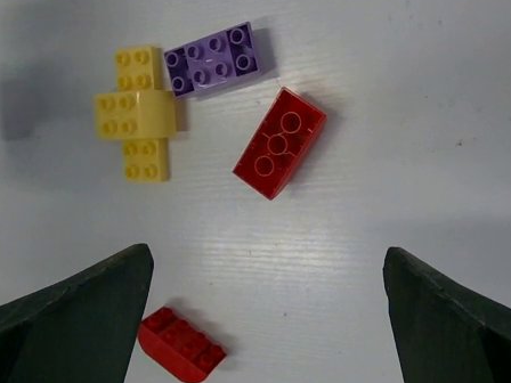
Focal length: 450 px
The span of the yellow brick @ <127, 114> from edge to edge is 1.2 in.
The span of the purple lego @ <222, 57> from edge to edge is 1.2 in.
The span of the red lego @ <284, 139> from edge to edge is 1.4 in.
